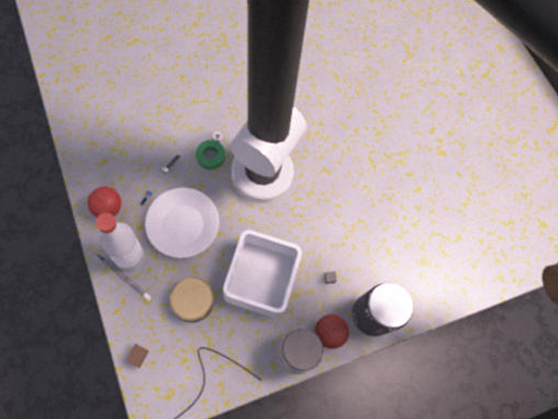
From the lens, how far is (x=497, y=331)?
1.705m

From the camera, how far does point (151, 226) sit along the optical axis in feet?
3.372

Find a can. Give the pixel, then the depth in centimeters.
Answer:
(191,299), 96.7 centimeters

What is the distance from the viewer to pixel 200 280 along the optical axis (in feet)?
3.220

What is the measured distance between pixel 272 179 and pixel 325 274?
0.220 meters

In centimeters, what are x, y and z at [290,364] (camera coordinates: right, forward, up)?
(1.8, 88.3, -26.6)

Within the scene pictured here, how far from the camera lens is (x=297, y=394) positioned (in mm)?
1571

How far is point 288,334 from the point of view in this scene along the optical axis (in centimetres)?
90.1

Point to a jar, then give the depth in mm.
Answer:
[299,352], 891 mm

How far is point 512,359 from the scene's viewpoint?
1679mm

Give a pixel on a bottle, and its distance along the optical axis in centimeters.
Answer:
(120, 243), 85.9 centimeters

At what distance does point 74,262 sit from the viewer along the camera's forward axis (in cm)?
163.3

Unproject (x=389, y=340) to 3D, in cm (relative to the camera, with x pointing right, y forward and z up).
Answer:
(21.3, 101.7, -25.4)

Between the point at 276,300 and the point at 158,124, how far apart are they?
0.471 m

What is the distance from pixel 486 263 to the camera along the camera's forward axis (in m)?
1.092

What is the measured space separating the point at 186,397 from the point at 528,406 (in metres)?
1.187
